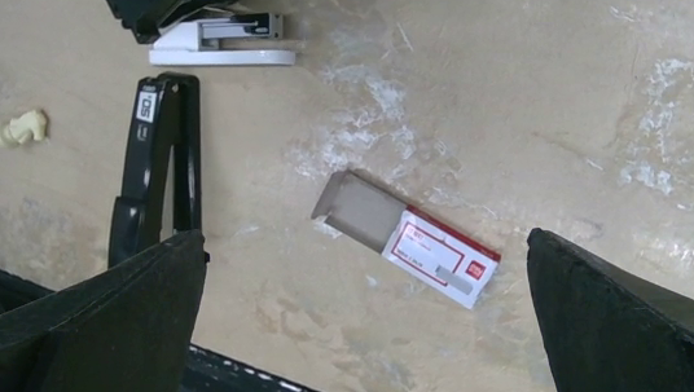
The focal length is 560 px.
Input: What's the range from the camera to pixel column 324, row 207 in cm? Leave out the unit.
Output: 38.2
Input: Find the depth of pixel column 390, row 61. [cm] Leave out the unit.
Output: 34.9
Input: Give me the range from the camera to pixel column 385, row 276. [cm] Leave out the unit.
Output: 39.6
